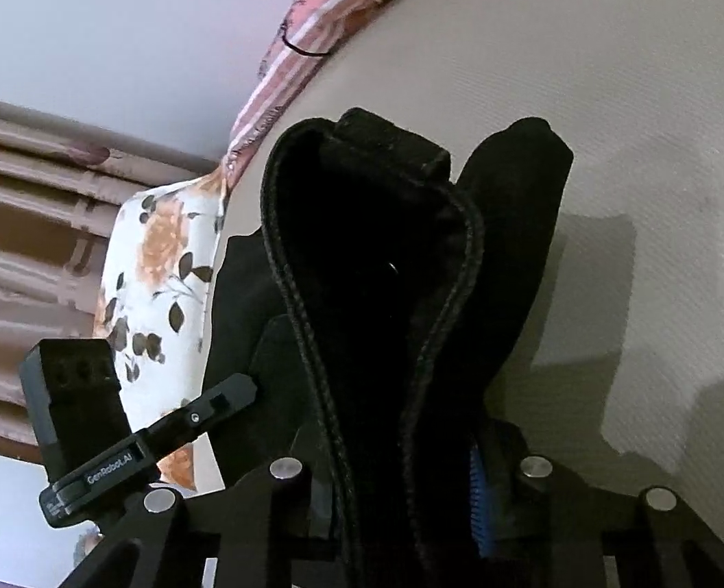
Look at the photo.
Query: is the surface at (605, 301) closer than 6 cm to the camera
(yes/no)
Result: no
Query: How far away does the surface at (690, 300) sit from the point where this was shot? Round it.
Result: about 11 cm
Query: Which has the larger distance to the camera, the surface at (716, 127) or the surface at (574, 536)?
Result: the surface at (716, 127)
